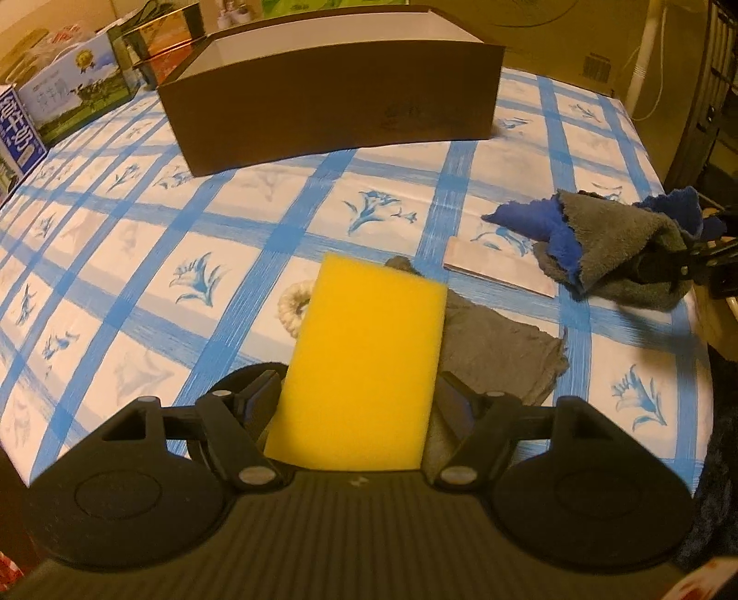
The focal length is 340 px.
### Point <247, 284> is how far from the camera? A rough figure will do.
Roughly 10 in.

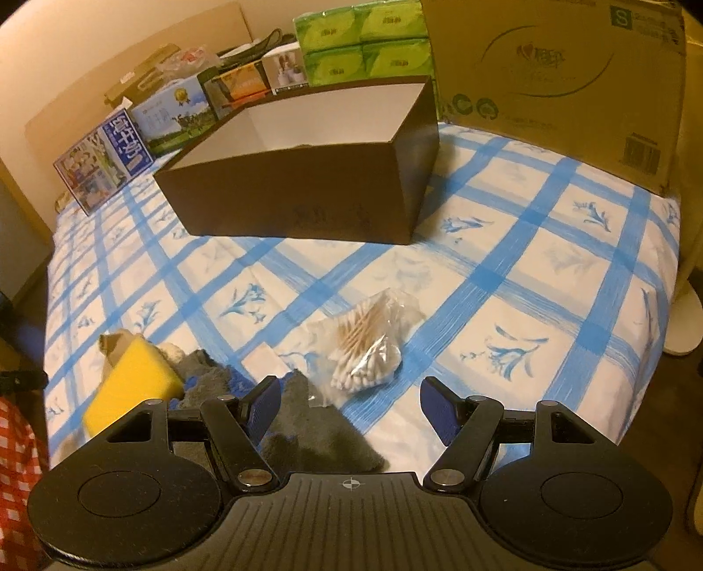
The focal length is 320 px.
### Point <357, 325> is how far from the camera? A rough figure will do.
Roughly 10 in.

